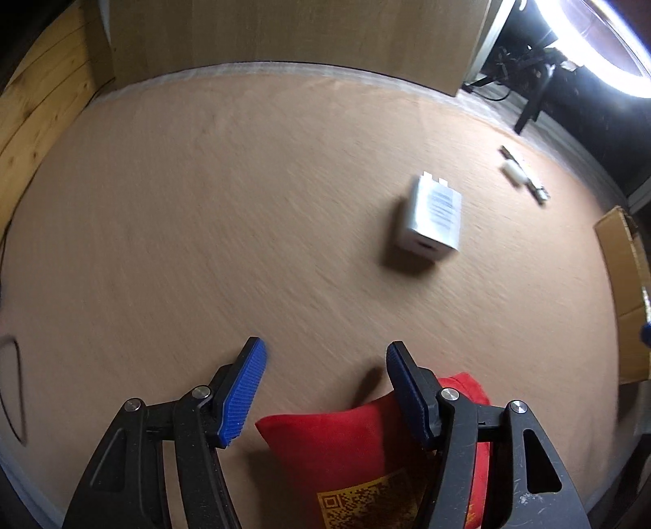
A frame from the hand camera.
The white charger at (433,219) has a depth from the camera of 13.5 centimetres.
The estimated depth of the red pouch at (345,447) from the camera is 8.2 centimetres.
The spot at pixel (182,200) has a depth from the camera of 14.6 centimetres.
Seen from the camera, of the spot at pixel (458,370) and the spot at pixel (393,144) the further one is the spot at pixel (393,144).
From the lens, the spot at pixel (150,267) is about 12.8 centimetres away.
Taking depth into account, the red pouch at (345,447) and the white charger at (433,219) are 12.6 centimetres apart.
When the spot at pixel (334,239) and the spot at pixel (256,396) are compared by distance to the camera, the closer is the spot at pixel (256,396).
